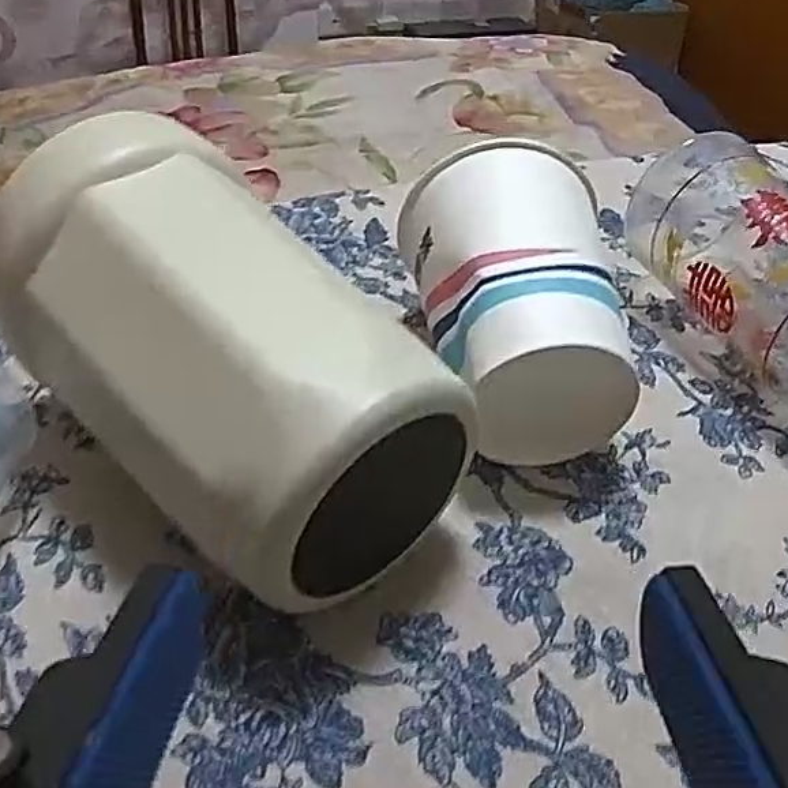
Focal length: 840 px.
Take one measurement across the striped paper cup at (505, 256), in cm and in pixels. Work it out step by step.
True span ≈ 10.2 cm
Edge pixels: (476, 145), (561, 463)
Span in the image = √((561 - 476)² + (463 - 145)²) = 329 px
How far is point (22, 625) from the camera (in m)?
0.192
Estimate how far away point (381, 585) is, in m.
0.210
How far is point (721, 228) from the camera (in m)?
0.265
